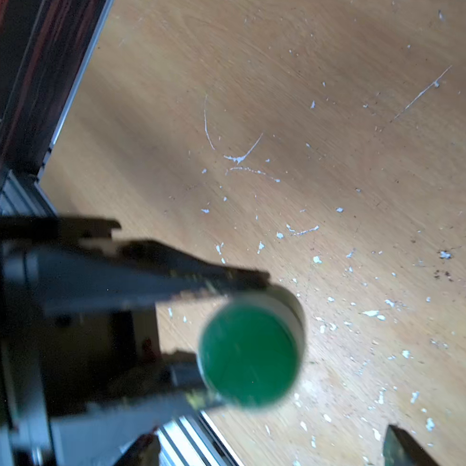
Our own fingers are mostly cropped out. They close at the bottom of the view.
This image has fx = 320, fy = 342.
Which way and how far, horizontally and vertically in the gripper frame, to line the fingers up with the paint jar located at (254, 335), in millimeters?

left: 3 and up: 32

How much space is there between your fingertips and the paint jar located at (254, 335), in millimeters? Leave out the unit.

34

